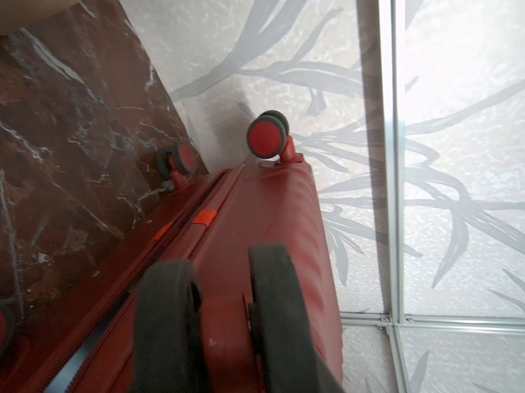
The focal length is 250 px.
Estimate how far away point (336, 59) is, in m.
0.411
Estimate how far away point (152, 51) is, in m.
0.465
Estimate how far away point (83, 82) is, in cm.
33.4
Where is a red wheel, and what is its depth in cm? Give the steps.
Pixel: (268, 130)
Opposite edges: (247, 133), (286, 140)
Size in pixels = √((286 - 247)² + (140 - 133)²) = 40 px
Real size ≈ 5.2 cm
Depth = focal length · real size / size in pixels = 250 · 5.2 / 40 = 32.5 cm
